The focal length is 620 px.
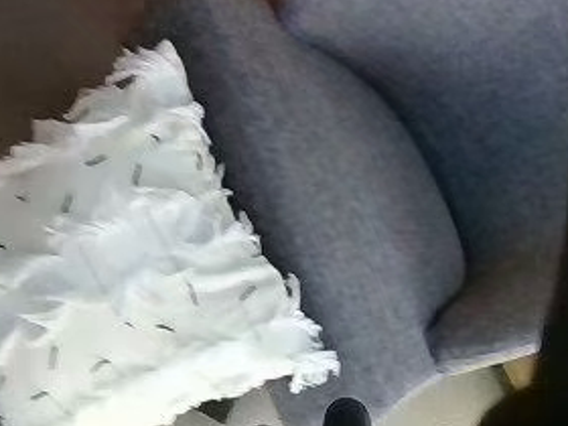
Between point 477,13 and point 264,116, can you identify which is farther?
point 477,13

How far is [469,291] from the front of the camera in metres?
0.989

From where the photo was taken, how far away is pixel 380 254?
0.828 meters

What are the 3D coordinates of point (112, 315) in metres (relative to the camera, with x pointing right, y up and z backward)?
(-0.179, -0.109, -0.648)

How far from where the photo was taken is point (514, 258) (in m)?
1.045

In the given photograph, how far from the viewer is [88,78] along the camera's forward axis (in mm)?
1166

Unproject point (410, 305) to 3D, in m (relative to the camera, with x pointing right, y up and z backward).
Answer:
(0.174, -0.128, -0.837)

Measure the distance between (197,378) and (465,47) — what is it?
79.1 centimetres

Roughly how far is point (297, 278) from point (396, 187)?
13.03 inches

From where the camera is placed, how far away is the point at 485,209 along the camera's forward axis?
46.17 inches

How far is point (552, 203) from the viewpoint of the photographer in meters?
1.098

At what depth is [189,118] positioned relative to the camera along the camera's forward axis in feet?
2.427

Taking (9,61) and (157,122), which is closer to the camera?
(157,122)

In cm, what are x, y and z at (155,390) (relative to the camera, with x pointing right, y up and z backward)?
(-14.0, -19.4, -66.0)

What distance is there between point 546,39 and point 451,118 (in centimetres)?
20.6

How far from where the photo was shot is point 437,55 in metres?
1.143

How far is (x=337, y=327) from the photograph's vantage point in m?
0.715

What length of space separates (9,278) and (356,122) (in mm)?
555

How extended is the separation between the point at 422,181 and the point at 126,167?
0.622 m

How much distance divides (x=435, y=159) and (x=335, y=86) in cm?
33.1

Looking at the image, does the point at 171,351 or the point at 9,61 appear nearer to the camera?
the point at 171,351
